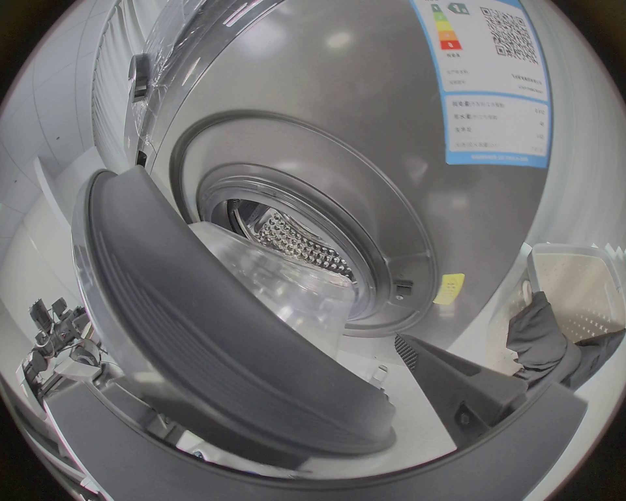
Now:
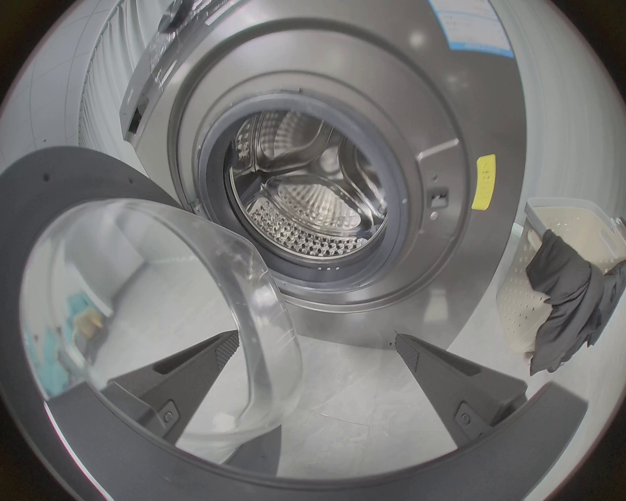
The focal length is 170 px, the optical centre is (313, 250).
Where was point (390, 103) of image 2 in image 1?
[362, 215]
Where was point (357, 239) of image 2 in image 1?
hidden
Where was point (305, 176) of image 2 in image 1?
hidden
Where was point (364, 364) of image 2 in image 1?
[353, 367]
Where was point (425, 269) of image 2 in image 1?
[395, 322]
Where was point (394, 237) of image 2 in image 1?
[367, 300]
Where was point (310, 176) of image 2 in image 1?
hidden
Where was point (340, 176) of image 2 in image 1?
hidden
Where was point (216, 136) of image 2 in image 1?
[214, 203]
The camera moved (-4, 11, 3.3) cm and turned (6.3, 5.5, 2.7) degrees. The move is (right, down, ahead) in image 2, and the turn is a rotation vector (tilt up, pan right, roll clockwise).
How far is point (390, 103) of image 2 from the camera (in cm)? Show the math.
In image 1: (362, 215)
Lens distortion: too large to triangulate
Depth by eye ≈ 10.8 cm
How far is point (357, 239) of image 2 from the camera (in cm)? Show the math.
In image 1: hidden, so can't triangulate
Depth by eye ≈ 52.6 cm
